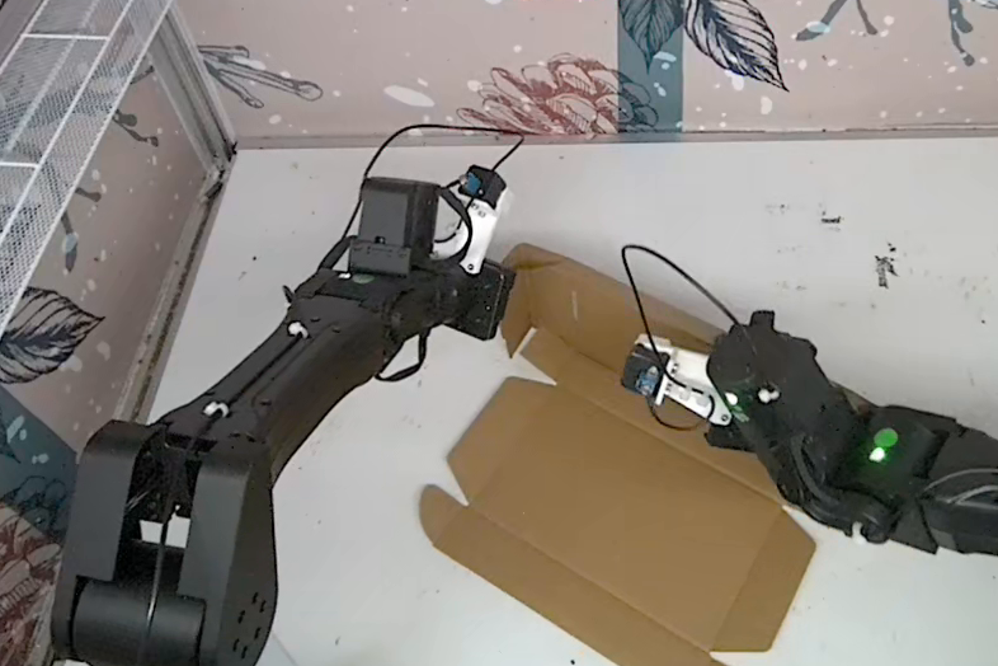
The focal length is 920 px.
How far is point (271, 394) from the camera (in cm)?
53.8
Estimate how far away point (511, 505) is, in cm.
91.2
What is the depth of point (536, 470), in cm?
93.6
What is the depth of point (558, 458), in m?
0.94
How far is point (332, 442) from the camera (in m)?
0.96
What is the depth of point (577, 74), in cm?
120.7
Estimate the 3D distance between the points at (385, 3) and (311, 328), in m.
0.61
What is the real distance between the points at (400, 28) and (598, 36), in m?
0.25
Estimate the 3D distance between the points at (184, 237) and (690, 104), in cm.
68.8
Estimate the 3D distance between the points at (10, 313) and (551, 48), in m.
0.68
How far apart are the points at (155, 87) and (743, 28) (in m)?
0.73
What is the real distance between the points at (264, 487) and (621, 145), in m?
0.85
